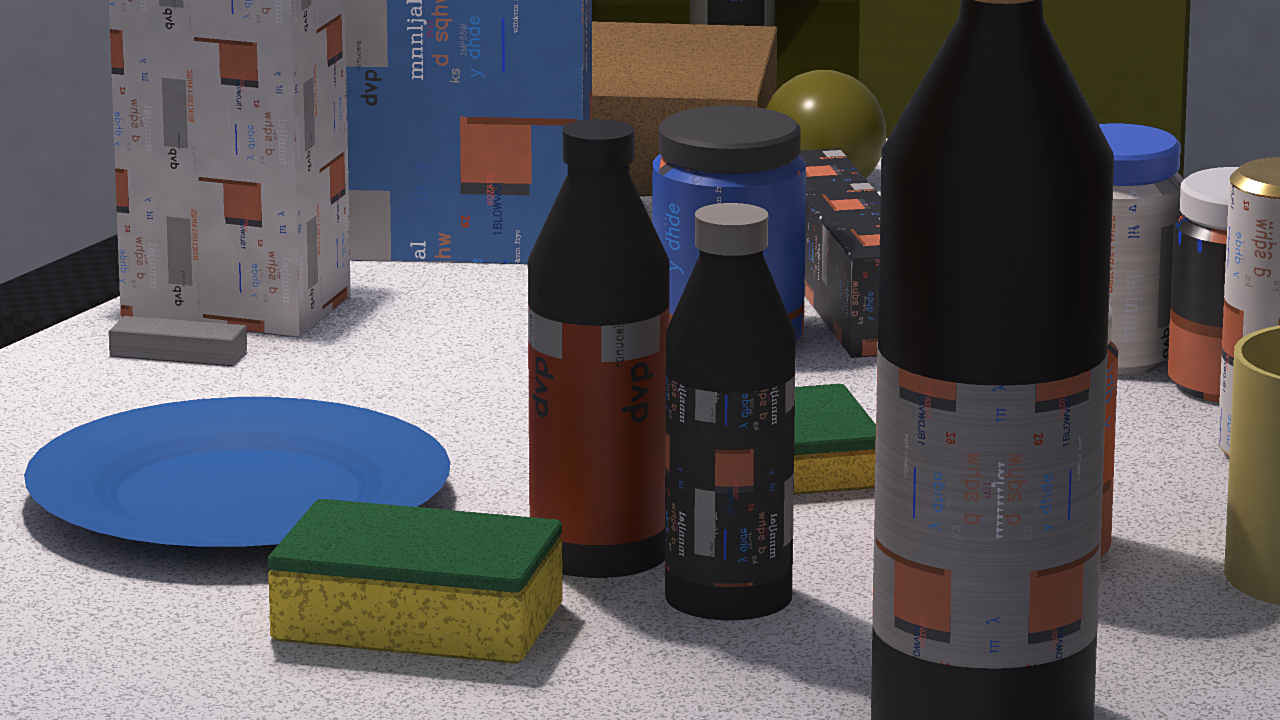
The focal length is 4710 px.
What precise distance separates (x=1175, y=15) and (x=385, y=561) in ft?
6.235

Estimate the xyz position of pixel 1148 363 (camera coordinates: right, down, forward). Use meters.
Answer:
(0.241, 0.002, 2.236)

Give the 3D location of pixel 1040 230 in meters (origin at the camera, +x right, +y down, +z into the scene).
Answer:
(0.149, -0.048, 1.748)

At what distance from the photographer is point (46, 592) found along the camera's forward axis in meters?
1.982

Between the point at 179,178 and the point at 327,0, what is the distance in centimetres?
11.2

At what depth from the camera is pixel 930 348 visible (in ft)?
5.808

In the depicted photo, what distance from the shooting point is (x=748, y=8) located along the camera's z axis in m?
3.768

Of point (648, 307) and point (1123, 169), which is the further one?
point (1123, 169)

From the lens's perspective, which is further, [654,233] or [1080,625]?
[654,233]

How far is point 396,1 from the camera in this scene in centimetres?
235.7

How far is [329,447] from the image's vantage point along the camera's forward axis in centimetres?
212.7

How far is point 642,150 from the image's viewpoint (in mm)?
2501

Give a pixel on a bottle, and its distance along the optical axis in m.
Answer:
(729, 427), 1.925 m

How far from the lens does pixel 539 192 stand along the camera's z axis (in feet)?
7.826

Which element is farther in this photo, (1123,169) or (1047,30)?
(1123,169)

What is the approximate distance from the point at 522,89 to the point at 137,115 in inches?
8.07

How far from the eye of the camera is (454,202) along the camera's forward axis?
7.841 feet

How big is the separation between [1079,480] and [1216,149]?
3033 mm
